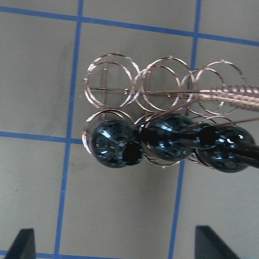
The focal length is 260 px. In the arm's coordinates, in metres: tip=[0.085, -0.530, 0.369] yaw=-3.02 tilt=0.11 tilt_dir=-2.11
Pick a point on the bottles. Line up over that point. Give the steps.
Bottles: pixel (169, 139)
Spot straight below the gripper: (87, 164)
Error right in the image ≈ 0.104 m
Error up in the image ≈ 0.053 m
Image right, in the arm's axes = (cos(yaw), sin(yaw)) = (cos(-3.02), sin(-3.02)) = (-0.993, -0.121)
Image up, in the arm's axes = (-sin(yaw), cos(yaw)) = (0.121, -0.993)
Move = error right × image right + error up × image up = 0.104 × (-0.993, -0.121) + 0.053 × (0.121, -0.993) = (-0.097, -0.065) m
Goal = tip + move = (0.085, -0.530) + (-0.097, -0.065) = (-0.012, -0.595) m
Distance to move = √((-0.097)² + (-0.065)²) = 0.117 m
Already lined up (within 0.02 m)? 0.117 ≥ 0.02, so no
